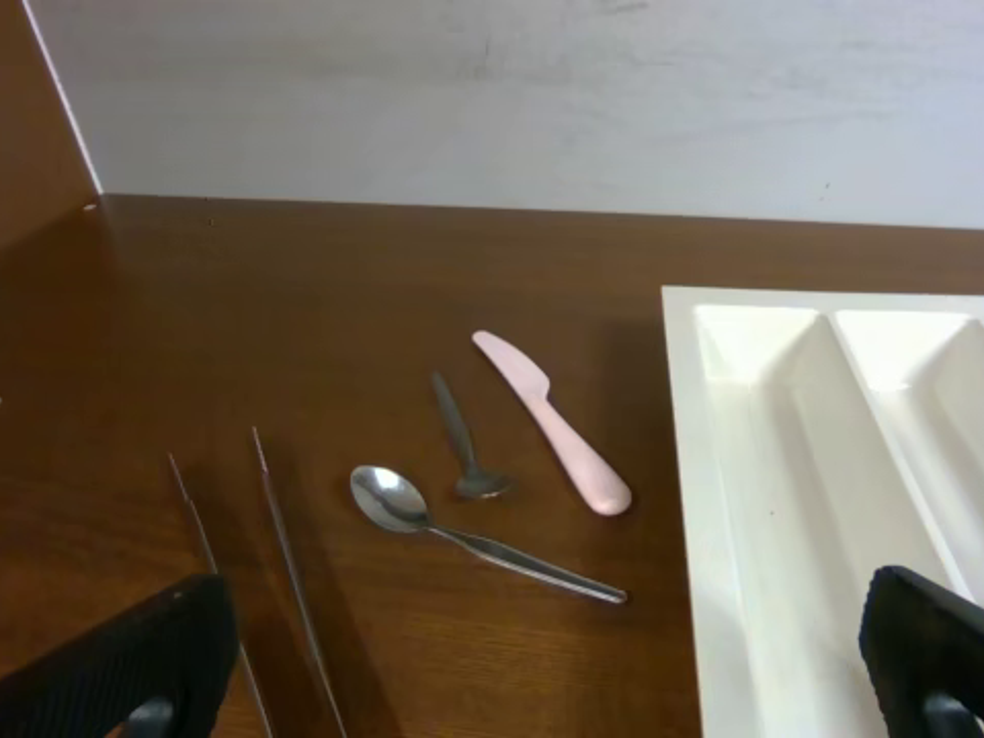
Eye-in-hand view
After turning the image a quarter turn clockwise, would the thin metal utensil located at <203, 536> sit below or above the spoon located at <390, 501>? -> Above.
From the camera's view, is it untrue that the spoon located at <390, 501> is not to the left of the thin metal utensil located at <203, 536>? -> No.
